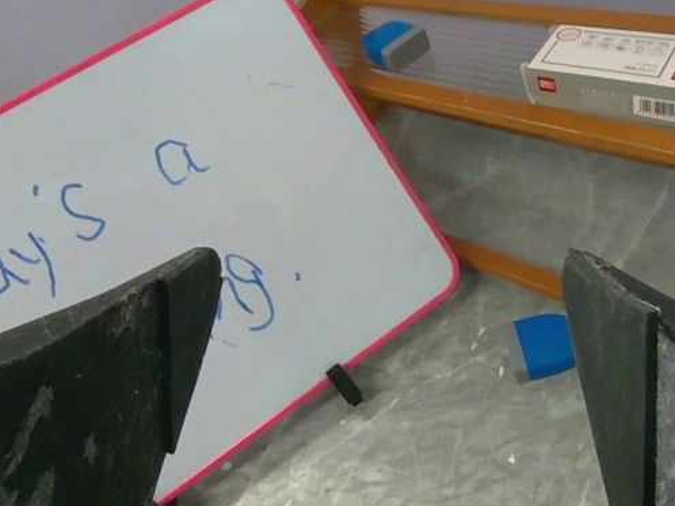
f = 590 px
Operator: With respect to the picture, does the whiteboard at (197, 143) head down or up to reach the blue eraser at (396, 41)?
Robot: up
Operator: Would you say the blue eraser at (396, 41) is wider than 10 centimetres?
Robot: No.
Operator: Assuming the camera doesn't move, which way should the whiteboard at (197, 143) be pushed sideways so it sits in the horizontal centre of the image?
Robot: right
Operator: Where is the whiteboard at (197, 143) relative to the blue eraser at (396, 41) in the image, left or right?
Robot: left
